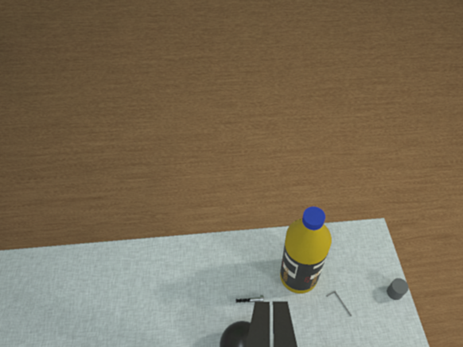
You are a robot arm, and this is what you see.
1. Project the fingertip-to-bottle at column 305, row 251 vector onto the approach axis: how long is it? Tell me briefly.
37.3 centimeters more.
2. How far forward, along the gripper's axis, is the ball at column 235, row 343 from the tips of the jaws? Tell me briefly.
35.7 centimeters or so.
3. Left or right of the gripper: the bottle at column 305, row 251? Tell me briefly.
Confirmed: right.
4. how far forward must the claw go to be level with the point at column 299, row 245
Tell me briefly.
37.4 centimeters or so.
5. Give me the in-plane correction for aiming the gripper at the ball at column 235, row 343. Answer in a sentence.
Shift it 5.0 centimeters to the left and 22.4 centimeters down.
